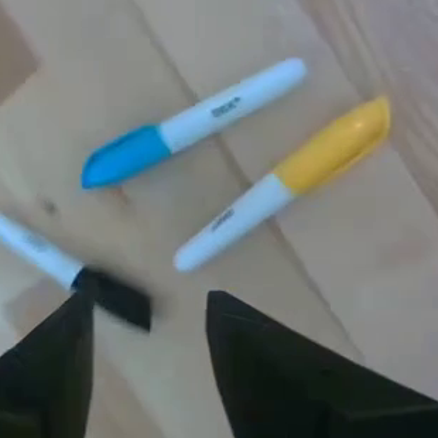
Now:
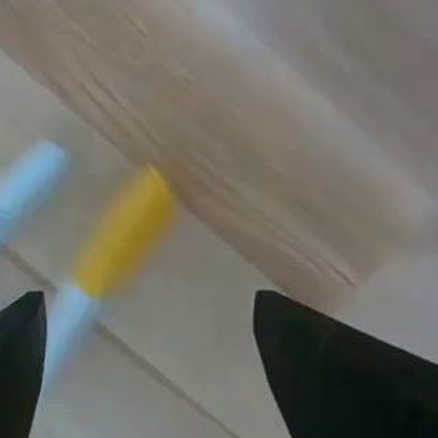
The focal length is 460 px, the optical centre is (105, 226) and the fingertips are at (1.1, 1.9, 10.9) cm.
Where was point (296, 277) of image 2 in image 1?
out of view
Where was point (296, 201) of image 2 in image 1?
out of view
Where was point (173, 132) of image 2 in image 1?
[405, 75]
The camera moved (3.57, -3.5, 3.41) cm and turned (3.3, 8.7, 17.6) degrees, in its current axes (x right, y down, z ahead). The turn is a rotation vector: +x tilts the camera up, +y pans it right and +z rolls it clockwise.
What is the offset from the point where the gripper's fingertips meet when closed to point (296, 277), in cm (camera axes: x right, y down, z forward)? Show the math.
In image 1: out of view, so can't triangulate
Depth by eye ≈ 12.3 cm
Right of the camera = (x - centre x) * depth / focal length = (296 - 105) * 12.3 / 460 = 5.1 cm
Down from the camera = (y - centre y) * depth / focal length = (277 - 226) * 12.3 / 460 = 1.4 cm
Offset = (right, down, depth) - fingertips = (5.1, 1.4, 12.3) - (1.1, 1.9, 10.9) = (4.0, -0.5, 1.4) cm
Between the fingers? maybe
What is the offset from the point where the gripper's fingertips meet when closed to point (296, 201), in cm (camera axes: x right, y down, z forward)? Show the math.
In image 1: out of view, so can't triangulate
Depth by eye ≈ 11.8 cm
Right of the camera = (x - centre x) * depth / focal length = (296 - 105) * 11.8 / 460 = 4.9 cm
Down from the camera = (y - centre y) * depth / focal length = (201 - 226) * 11.8 / 460 = -0.6 cm
Offset = (right, down, depth) - fingertips = (4.9, -0.6, 11.8) - (1.1, 1.9, 10.9) = (3.8, -2.5, 0.9) cm
Between the fingers? no
